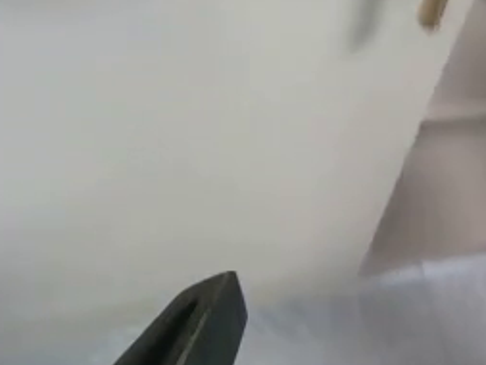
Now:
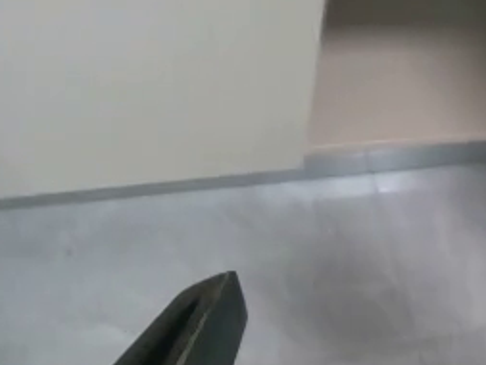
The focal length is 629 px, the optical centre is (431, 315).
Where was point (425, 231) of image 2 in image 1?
[477, 326]
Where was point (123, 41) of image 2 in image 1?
[178, 230]
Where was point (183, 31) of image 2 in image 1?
[245, 213]
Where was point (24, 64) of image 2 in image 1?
[65, 263]
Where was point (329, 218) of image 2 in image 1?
[377, 319]
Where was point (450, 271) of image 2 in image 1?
out of view
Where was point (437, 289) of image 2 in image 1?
out of view
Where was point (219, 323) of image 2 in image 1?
on the gripper
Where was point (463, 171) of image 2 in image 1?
out of view
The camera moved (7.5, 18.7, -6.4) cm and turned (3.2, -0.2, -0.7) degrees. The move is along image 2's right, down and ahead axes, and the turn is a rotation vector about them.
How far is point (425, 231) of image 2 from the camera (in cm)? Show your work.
Same point in image 1: (477, 326)
Lens distortion: small
With the camera's turn undone = (477, 326) rotated by (-3.2, 0.2, 0.7) degrees = (479, 362)
Disparity in y = 362 − 231 = 131 px
Pixels from centre = 362 − 315 = 47 px
Depth = (focal length × move down − pixels from centre × move ahead) ÷ disparity = (629 × 18.7 − 47 × (-6.4)) ÷ 131 = (11762.3 − (-300.8)) ÷ 131 = 12063.1 ÷ 131 = 92.1 cm
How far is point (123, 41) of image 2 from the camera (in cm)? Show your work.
Same point in image 1: (178, 230)
Lens distortion: small
With the camera's turn undone = (178, 230) rotated by (-3.2, 0.2, 0.7) degrees = (183, 263)
Disparity in y = 263 − 41 = 222 px
Pixels from centre = 263 − 315 = -52 px
Depth = (focal length × move down − pixels from centre × move ahead) ÷ disparity = (629 × 18.7 − (-52) × (-6.4)) ÷ 222 = (11762.3 − 332.8) ÷ 222 = 11429.5 ÷ 222 = 51.5 cm
